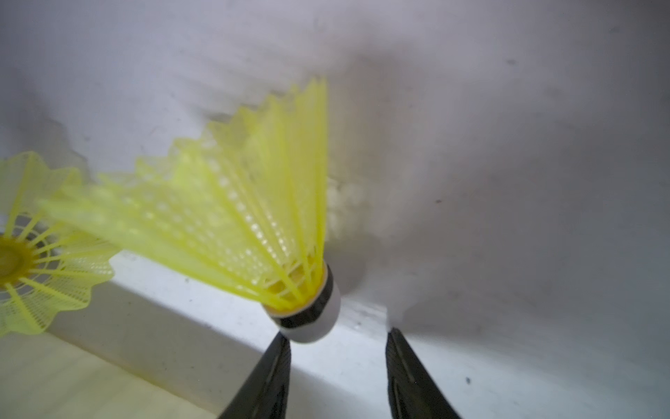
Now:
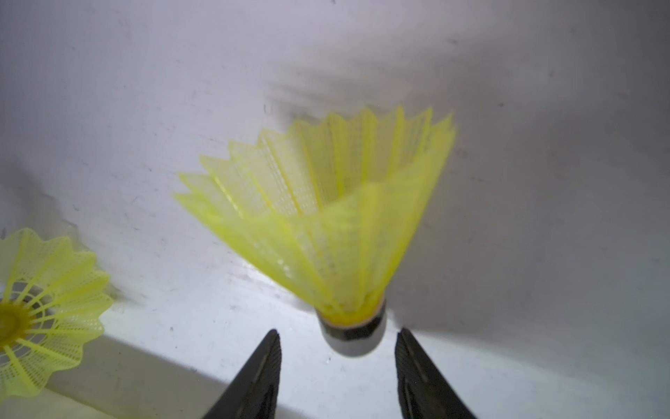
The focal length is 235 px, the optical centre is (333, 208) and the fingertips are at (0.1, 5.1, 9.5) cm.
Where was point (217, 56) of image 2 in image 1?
out of view
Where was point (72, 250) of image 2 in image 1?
[80, 184]
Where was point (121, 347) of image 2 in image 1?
[131, 296]
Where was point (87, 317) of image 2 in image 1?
[95, 260]
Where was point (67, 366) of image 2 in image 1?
[74, 307]
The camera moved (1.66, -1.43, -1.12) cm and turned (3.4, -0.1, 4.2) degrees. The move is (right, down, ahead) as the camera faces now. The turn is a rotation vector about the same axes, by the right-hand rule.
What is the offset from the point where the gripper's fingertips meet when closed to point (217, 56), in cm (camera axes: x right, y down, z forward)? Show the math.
Same point in image 1: out of view, so can't triangulate
Depth ≈ 8.5 cm
Right of the camera ≈ -4.2 cm
Down from the camera ≈ -5.1 cm
Offset = (right, down, depth) - fingertips = (-4.2, -5.1, 8.5) - (0.1, 5.1, 9.5) = (-4.3, -10.2, -1.0) cm
Between the fingers? no
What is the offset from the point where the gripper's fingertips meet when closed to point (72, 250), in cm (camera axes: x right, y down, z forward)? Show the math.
Same point in image 1: (80, 184)
Lens distortion: small, but non-square pixels can throw off triangulation
Depth ≈ 11.6 cm
Right of the camera ≈ -12.9 cm
Down from the camera ≈ 1.9 cm
Offset = (right, down, depth) - fingertips = (-12.9, 1.9, 11.6) - (0.1, 5.1, 9.5) = (-13.0, -3.2, 2.1) cm
Between the fingers? no
